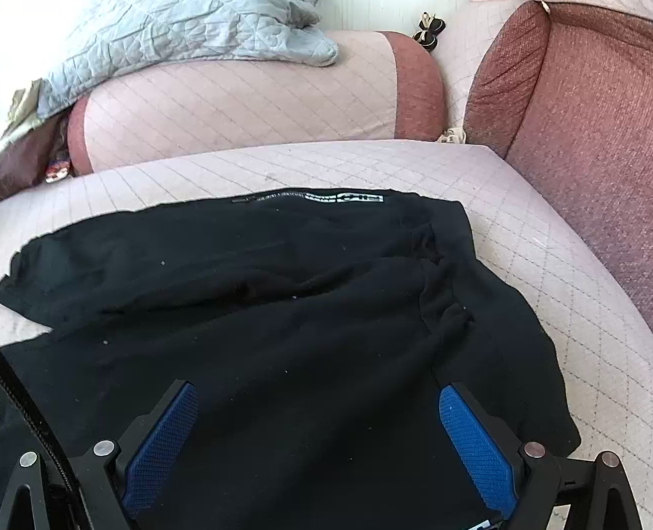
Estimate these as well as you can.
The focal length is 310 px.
Q: If you stretched a string from the spot at pixel (230,243) straight to the spot at pixel (409,345), how long would it be?
(A) 80 mm (B) 165 mm
A: B
Q: Estimate the real-world distance between the spot at pixel (473,431) and the spot at pixel (265,54).
(A) 1633 mm (B) 563 mm (C) 959 mm
A: B
Q: Find the distance between the spot at pixel (409,345) and the camera.
(A) 171 mm (B) 94 mm
A: A
